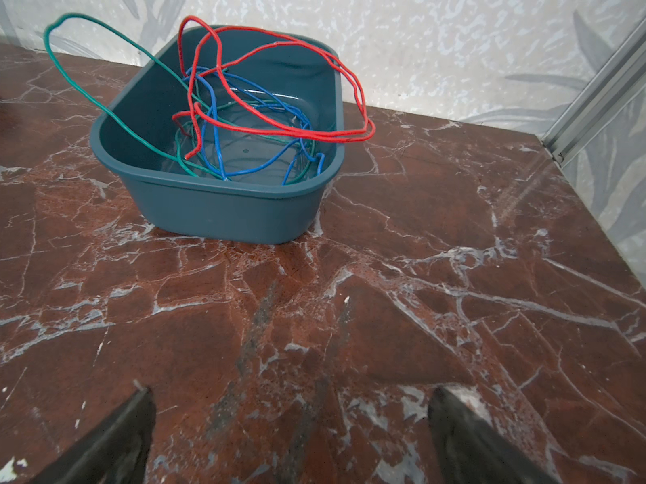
> Which sits closer to the camera, the spot at pixel (x=146, y=331) or the spot at pixel (x=383, y=72), in this frame?
the spot at pixel (x=146, y=331)
> Which sits closer to the camera, the spot at pixel (x=588, y=85) or the spot at pixel (x=290, y=318), in this frame?
the spot at pixel (x=290, y=318)
> Need depth of the spot at pixel (x=358, y=263) from the camera.
218 millimetres
> At what distance from the camera does the spot at pixel (x=288, y=445) appear?
139 millimetres
